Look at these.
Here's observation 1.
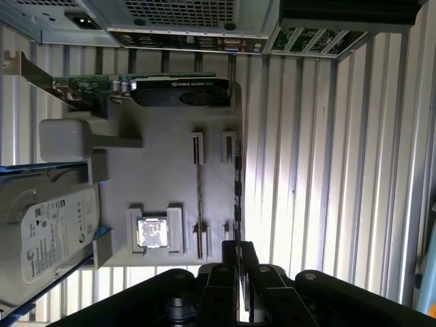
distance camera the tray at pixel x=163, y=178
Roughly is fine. Approximately 31 cm
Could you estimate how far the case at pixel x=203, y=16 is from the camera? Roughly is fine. Approximately 22 cm
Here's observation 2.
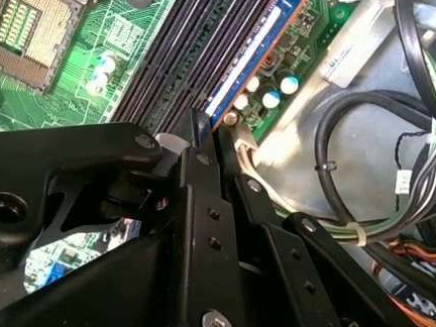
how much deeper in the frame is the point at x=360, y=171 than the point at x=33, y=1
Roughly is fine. Approximately 7 cm
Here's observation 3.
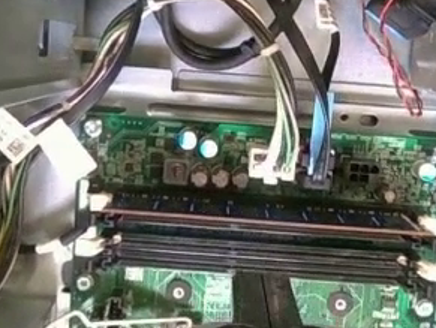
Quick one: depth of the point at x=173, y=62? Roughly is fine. Approximately 27 cm
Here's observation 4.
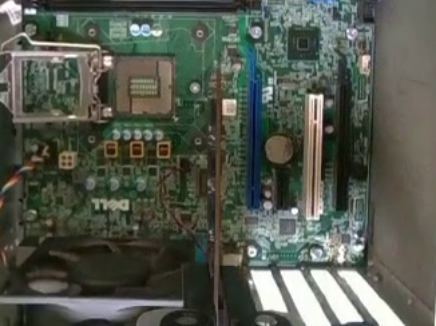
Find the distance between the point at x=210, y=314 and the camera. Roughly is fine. Approximately 13 cm
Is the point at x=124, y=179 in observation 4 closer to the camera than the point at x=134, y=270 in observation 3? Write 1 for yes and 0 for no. 0
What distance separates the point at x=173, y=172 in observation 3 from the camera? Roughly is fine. Approximately 26 cm
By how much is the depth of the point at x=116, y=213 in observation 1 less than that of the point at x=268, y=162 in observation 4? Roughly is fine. 6 cm
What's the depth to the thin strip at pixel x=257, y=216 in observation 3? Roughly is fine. Approximately 25 cm
